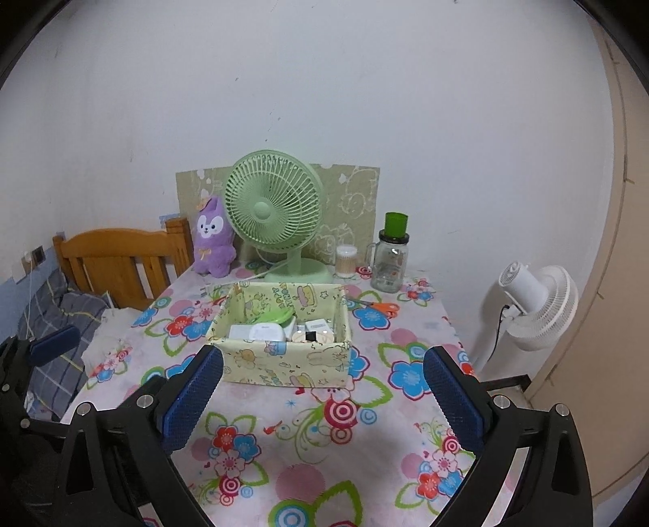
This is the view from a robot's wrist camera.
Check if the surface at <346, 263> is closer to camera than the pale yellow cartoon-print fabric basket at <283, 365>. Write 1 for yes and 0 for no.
0
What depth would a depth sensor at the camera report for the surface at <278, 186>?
16.4 in
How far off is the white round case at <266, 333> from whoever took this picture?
13.2 in
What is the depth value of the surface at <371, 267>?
28.2 in
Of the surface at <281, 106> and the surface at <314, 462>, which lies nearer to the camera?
The surface at <314, 462>
